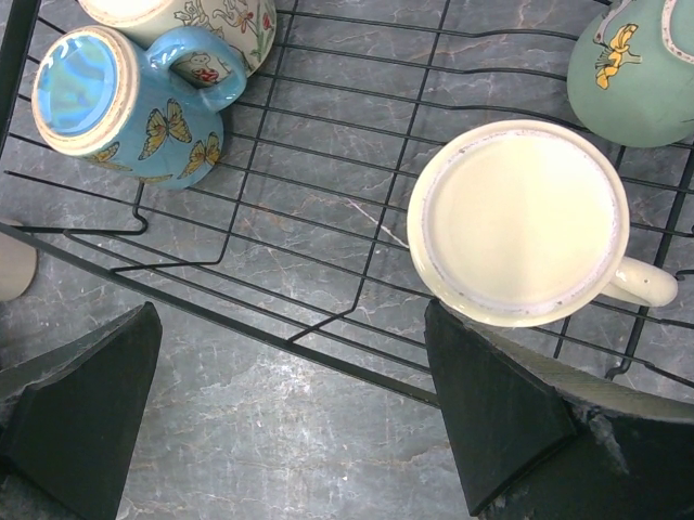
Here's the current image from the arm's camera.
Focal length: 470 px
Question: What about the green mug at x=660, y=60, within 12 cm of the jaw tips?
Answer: No

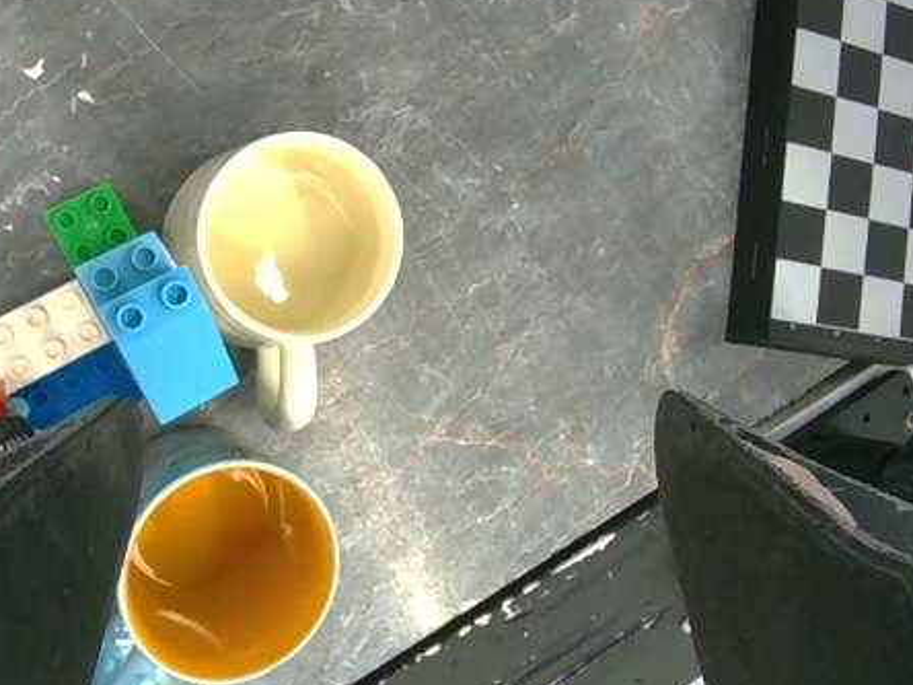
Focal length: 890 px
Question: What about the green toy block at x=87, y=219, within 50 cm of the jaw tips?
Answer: Yes

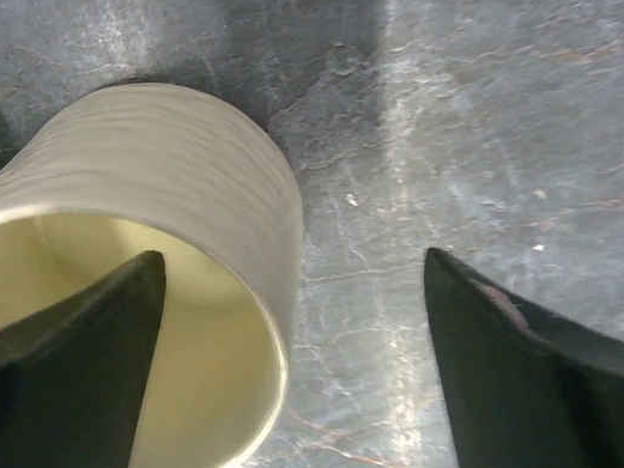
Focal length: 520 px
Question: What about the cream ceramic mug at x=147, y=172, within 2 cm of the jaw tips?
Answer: No

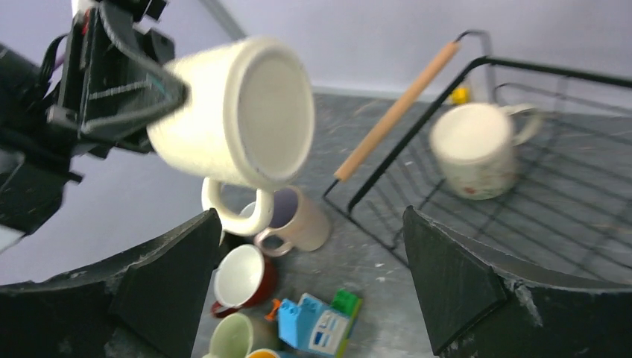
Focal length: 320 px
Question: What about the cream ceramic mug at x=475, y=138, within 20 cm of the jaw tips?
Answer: No

